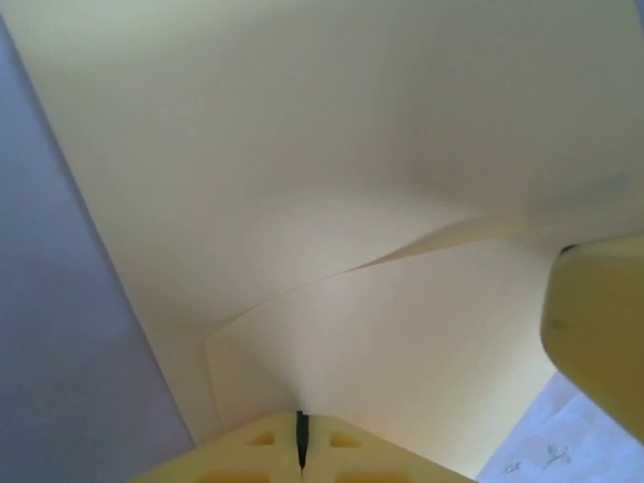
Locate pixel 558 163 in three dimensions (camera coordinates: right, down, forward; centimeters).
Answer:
(4.8, -1.6, 10.2)

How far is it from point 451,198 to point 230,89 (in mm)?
45

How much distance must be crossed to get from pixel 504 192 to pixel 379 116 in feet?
0.101

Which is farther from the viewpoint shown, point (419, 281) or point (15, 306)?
point (419, 281)

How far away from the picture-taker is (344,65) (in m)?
0.080

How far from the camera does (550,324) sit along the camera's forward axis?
2.55 inches

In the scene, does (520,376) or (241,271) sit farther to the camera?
(520,376)

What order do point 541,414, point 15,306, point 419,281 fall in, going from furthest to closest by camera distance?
point 541,414
point 419,281
point 15,306

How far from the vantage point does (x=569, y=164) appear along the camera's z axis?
4.06 inches

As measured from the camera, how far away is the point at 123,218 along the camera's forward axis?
0.074 m

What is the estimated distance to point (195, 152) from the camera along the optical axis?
75 mm

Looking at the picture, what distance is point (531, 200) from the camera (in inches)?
3.89

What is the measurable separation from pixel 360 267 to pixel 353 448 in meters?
0.031

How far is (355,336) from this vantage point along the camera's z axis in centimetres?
9.3

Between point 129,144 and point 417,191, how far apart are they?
4.9 centimetres

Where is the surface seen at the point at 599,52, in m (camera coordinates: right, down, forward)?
(0.059, -0.040, 0.108)

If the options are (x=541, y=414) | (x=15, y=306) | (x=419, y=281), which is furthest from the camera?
(x=541, y=414)

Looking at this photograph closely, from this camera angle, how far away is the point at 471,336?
10.3 centimetres

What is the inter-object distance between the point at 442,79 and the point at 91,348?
0.074 metres

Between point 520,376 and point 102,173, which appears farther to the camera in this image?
point 520,376

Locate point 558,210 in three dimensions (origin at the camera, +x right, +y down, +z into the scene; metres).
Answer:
(0.047, -0.006, 0.100)

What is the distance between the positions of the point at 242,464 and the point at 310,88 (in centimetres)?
5.8

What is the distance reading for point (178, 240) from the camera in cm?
7.7
